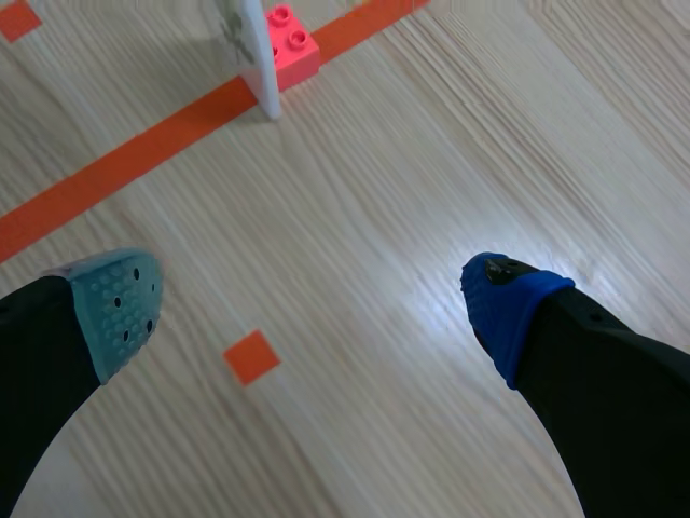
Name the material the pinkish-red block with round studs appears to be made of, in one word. Plastic
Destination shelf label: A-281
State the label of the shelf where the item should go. Shelf A-281
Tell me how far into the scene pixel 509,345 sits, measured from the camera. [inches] ~3.9 inches
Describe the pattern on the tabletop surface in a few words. Pale, streaky wood grain
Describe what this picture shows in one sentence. Two dark gripper fingers, one with a teal tip and one with a blue tip, are open above a light wood-grain surface with orange markings, a studded red block and an upright white panel.
